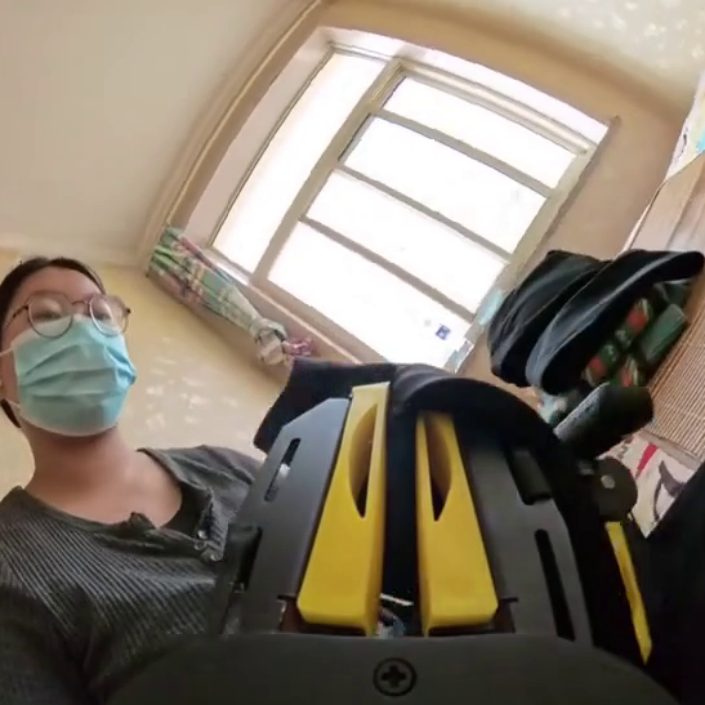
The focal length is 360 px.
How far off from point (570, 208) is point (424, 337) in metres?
0.985

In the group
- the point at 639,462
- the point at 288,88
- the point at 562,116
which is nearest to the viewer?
the point at 639,462

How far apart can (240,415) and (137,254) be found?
67.75 inches

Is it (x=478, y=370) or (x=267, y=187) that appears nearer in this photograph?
(x=478, y=370)

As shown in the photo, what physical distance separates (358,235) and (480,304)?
31.75 inches

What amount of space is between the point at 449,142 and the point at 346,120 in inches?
27.21

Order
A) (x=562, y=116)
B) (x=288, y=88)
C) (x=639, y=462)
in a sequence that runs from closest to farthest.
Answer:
(x=639, y=462) → (x=562, y=116) → (x=288, y=88)

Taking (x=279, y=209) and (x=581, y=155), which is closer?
(x=581, y=155)

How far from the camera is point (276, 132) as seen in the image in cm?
235.0

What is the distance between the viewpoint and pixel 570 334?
1.874 feet

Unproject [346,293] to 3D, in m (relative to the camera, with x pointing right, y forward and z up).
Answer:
(-0.039, 2.112, 0.344)

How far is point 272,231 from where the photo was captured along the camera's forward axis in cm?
231.1

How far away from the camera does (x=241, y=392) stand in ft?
5.574

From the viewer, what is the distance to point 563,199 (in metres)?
1.488

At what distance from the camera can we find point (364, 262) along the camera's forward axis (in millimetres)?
2076

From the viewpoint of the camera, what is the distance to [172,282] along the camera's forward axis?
227.4 centimetres

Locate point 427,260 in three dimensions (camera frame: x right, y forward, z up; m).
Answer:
(0.399, 1.936, 0.503)

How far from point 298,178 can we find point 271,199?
0.749 ft

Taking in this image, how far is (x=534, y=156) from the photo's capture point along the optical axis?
66.85 inches

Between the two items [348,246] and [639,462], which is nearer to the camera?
[639,462]

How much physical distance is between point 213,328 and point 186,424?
953 millimetres

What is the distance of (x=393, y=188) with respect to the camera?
200.4cm

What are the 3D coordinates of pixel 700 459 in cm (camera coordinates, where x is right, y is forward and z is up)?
(34.5, 24.6, -9.6)
